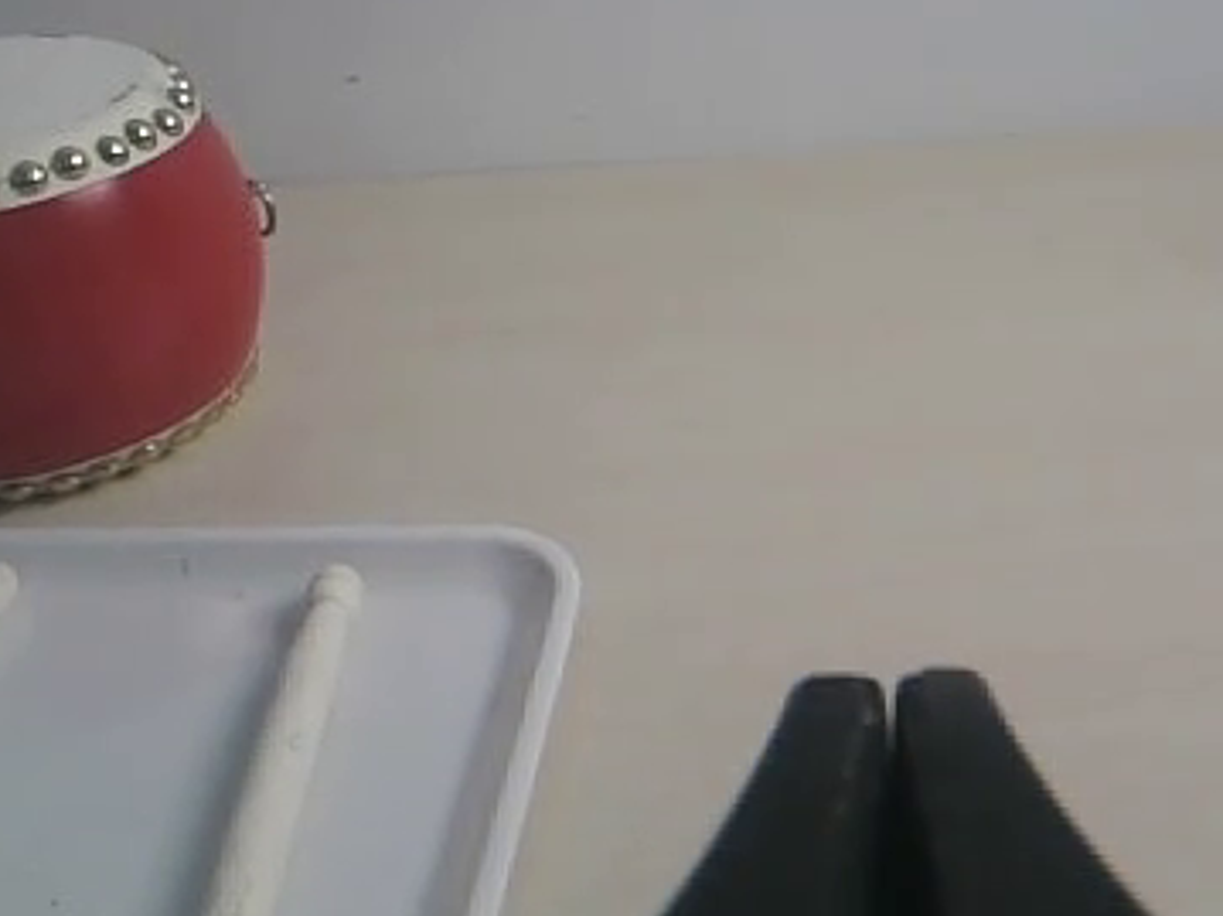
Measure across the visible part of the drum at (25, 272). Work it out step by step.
Physical size: about 13.9 cm
Opposite edges: (25, 39), (25, 498)
Size in the image = 498 - 39 = 459 px
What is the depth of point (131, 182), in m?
0.463
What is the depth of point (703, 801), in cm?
37.7
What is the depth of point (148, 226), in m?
0.466
